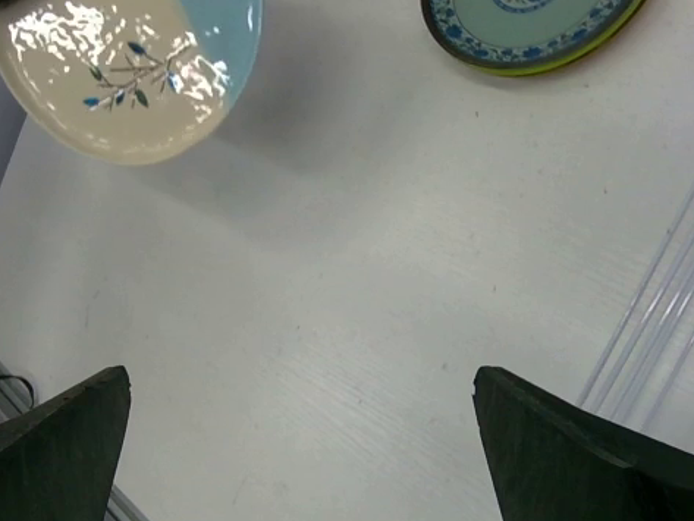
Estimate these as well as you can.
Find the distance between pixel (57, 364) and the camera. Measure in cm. approx. 61.7 cm
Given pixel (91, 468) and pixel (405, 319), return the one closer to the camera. pixel (91, 468)
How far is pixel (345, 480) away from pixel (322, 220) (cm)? approx. 20.7 cm
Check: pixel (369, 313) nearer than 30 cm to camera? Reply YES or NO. NO
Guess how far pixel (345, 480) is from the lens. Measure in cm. approx. 43.1 cm
